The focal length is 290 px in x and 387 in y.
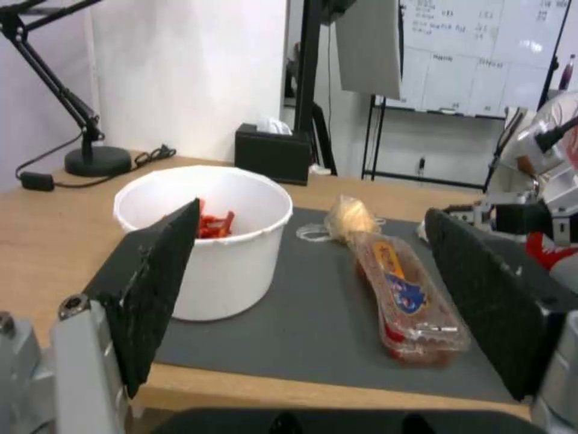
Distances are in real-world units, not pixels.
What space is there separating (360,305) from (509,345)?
0.339 m

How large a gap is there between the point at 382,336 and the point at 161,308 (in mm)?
306

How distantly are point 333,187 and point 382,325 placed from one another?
47.9cm

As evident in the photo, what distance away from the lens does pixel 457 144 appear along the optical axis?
3119mm

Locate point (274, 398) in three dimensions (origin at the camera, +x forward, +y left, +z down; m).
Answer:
(0.291, 0.014, 0.136)

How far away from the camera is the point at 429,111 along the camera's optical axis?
287.3cm

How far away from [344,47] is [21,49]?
171.9 centimetres

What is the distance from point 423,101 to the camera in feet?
9.366

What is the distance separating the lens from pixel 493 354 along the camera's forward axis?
0.087 m

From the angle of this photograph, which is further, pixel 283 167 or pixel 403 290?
pixel 283 167

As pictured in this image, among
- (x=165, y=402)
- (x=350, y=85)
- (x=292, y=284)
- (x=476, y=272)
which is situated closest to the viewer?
(x=476, y=272)

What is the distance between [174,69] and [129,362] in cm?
86.6

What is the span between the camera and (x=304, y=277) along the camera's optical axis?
44.8 centimetres

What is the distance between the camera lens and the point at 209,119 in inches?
33.92

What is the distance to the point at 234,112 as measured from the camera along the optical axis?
0.857 m

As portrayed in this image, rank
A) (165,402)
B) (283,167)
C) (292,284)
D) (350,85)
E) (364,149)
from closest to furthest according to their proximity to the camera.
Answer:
1. (165,402)
2. (292,284)
3. (283,167)
4. (350,85)
5. (364,149)

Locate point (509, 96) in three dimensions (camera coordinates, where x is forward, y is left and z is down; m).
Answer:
(2.850, -2.162, -0.880)

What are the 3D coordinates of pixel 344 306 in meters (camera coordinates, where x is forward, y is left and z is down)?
(0.404, -0.076, 0.093)

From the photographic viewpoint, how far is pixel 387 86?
1827mm

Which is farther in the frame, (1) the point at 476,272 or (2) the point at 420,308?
(2) the point at 420,308

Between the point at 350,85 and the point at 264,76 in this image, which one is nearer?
the point at 264,76

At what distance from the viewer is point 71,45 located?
0.786m

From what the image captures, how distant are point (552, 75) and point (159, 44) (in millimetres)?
3567
